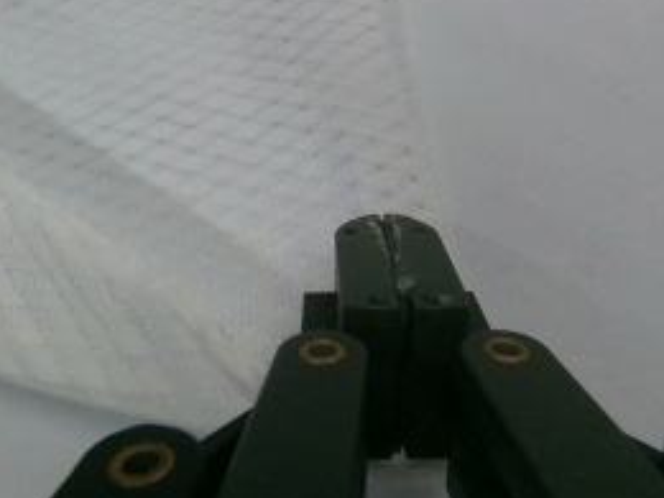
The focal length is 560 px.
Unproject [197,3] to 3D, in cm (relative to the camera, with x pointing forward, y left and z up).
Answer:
(15.2, 3.6, 6.7)

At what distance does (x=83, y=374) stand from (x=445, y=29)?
0.12 metres

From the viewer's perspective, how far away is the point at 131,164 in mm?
133

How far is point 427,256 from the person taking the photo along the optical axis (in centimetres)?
8.6

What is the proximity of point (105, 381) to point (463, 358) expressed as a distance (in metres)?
0.07

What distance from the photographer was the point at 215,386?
94 mm

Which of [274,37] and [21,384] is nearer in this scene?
[21,384]

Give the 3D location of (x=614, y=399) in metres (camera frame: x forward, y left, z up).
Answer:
(0.104, -0.054, -0.029)

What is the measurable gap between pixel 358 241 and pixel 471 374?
0.105ft

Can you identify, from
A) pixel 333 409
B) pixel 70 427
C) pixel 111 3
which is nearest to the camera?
pixel 333 409

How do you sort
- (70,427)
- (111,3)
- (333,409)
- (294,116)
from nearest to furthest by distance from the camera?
1. (333,409)
2. (70,427)
3. (294,116)
4. (111,3)

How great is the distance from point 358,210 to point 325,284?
2.5cm

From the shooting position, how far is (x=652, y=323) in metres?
0.11

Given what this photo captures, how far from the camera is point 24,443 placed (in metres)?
0.11

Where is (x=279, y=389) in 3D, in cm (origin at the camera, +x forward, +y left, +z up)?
(6.4, 0.6, -1.6)

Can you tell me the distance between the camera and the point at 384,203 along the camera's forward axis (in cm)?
12.4

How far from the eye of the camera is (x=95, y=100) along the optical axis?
0.14m

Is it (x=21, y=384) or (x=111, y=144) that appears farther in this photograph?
(x=111, y=144)

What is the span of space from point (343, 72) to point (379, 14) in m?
0.02

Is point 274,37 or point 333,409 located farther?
point 274,37

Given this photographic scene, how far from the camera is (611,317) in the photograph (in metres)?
0.11

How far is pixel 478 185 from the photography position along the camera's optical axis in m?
0.12
